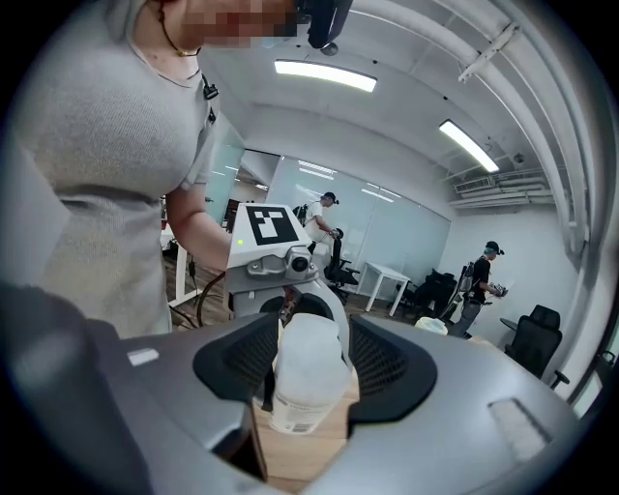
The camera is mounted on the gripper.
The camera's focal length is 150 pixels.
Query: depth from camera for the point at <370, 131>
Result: 263.9 cm.
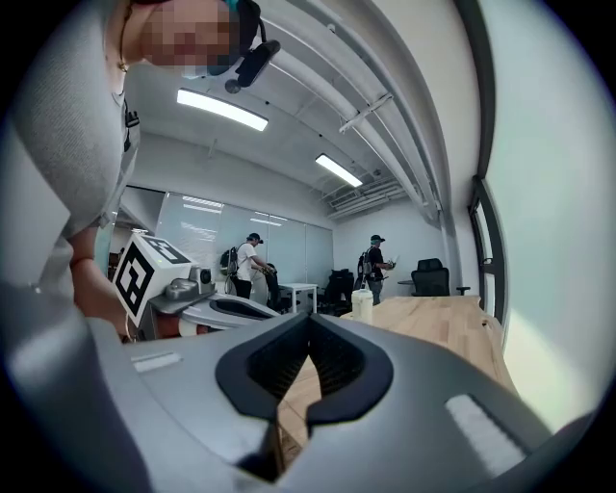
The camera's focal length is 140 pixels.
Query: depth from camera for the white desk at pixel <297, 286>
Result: 276.8 cm.
